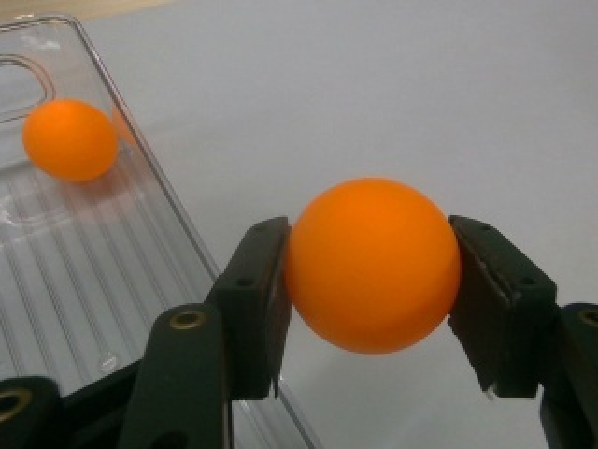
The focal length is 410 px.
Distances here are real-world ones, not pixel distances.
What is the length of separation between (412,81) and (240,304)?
27.2cm

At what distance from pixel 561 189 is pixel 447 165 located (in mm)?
81

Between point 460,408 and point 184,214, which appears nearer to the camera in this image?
point 460,408

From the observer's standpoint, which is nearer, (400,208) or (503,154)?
(400,208)

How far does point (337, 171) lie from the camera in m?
0.247

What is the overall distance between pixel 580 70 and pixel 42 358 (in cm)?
42.4

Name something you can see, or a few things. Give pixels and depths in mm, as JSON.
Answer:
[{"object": "orange ball", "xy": [372, 262], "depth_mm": 67}]

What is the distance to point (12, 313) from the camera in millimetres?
189

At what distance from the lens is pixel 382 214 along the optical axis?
70 mm

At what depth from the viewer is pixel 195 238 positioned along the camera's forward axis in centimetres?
21.6

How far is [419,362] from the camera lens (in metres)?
0.194

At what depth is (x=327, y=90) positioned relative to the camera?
0.281 meters

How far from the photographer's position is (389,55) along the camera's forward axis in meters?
0.308

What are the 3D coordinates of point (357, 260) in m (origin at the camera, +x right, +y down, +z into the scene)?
(0.010, 0.006, 0.068)

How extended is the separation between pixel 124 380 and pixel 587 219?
0.283 metres

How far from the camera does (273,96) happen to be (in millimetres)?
273

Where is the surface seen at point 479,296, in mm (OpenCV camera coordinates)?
(35, 14, 76)

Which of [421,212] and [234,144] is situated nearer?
[421,212]
